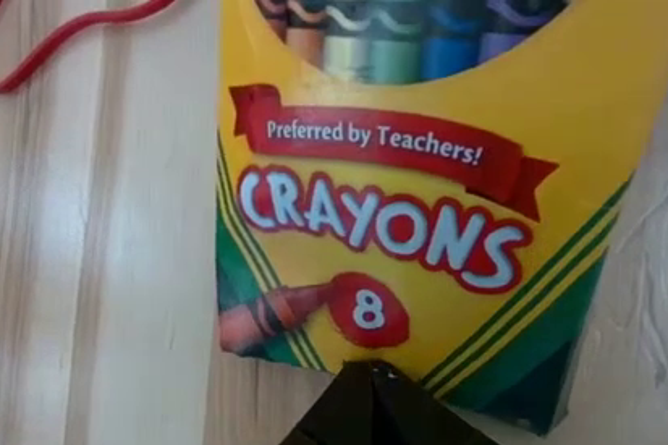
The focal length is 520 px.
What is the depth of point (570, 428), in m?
0.10
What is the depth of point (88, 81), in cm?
14.1
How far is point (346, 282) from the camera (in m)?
0.10
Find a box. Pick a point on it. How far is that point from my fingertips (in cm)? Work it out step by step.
Where the fingertips would meet: pixel (367, 384), depth ≈ 10.9 cm
Box: pixel (422, 194), depth ≈ 9.4 cm
Forward = object depth - fingertip depth = 9.4 - 10.9 = -1.5 cm
Right of the fingertips ≈ 0.8 cm
Down from the fingertips ≈ -3.6 cm
Total distance = √(forward² + right² + down²) = √((-1.5)² + 0.8² + (-3.6)²) = 4.0 cm
